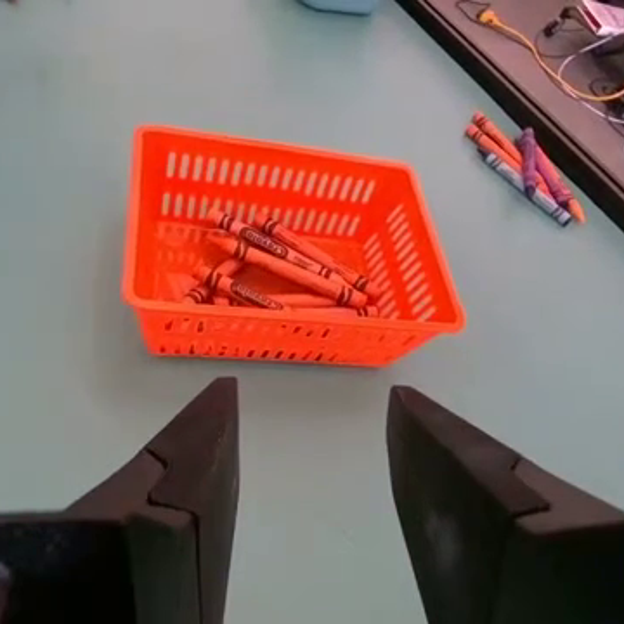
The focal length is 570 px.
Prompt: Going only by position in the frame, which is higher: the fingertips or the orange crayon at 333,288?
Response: In the frame, the orange crayon at 333,288 appears higher than the fingertips.

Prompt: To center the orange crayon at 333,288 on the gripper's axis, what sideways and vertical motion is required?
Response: It's 25 millimeters to the right and 36 millimeters down.

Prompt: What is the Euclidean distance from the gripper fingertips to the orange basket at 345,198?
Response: I estimate 229 millimeters.

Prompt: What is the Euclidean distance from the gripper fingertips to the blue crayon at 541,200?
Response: I estimate 375 millimeters.

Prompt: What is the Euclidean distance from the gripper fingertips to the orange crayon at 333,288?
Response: I estimate 191 millimeters.

